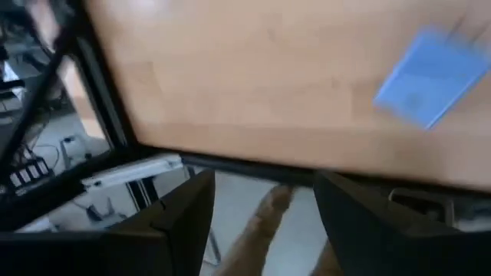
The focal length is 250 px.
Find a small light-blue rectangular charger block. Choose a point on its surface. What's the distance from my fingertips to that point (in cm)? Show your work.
Where the fingertips would meet: at (268, 179), depth ≈ 10.9 cm
Small light-blue rectangular charger block: at (430, 73), depth ≈ 16.1 cm
Forward = object depth − fingertip depth = 16.1 − 10.9 = 5.2 cm
Right of the fingertips ≈ 11.1 cm
Down from the fingertips ≈ -6.0 cm
Total distance = √(forward² + right² + down²) = √(5.2² + 11.1² + (-6.0)²) = 13.6 cm
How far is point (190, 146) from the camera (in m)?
0.38
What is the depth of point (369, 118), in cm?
22.1
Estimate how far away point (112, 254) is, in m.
0.04
